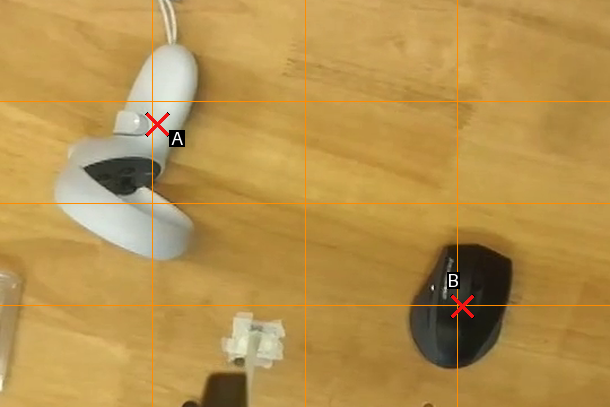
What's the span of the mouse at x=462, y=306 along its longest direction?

3.9 in

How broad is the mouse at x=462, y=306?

2.7 in

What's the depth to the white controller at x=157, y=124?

21.4 in

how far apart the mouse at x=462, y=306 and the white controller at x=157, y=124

10.0 in

